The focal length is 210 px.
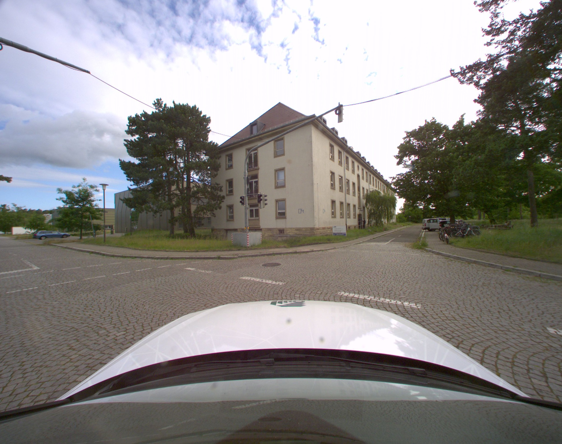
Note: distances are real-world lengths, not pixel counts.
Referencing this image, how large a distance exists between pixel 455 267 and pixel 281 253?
7624 mm

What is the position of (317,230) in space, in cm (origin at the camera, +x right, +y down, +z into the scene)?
(332, 96, 2171)

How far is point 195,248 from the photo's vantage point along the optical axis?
1329 cm

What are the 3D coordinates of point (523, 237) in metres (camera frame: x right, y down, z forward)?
(12.10, 0.87, 10.68)

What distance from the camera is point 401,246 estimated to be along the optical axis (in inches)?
510

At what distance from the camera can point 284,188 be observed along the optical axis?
23.5 meters

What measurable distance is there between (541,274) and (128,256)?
16998 mm

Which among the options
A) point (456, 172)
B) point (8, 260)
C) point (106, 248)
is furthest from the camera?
point (106, 248)

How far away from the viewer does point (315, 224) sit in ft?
70.3

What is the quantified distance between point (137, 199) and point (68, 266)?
14906mm

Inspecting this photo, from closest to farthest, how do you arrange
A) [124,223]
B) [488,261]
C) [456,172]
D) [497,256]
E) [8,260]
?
[488,261] < [497,256] < [456,172] < [8,260] < [124,223]

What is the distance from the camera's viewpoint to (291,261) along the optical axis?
878 centimetres

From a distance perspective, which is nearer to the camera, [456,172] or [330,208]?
[456,172]

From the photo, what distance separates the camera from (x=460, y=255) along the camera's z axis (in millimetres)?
8821

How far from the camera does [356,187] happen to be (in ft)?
112

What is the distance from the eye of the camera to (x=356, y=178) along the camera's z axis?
1355 inches

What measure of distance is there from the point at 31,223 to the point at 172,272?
6165 cm

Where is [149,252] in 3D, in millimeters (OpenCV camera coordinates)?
(-8163, 1908, 12639)

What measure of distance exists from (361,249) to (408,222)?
80.1 meters

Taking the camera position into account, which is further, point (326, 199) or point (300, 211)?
point (326, 199)

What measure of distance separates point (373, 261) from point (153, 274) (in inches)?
306

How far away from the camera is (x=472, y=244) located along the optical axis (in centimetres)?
1098

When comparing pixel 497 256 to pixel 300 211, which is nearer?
pixel 497 256
